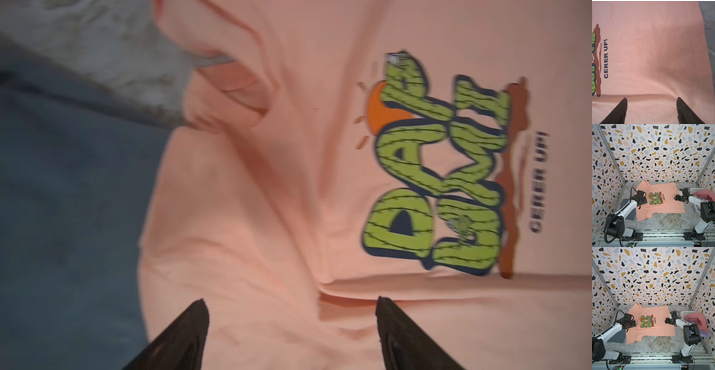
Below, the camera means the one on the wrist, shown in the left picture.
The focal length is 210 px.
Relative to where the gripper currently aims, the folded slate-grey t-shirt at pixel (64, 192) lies 0.155 m to the left and 0.025 m up.
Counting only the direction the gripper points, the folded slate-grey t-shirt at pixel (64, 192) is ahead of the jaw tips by 0.069 m.
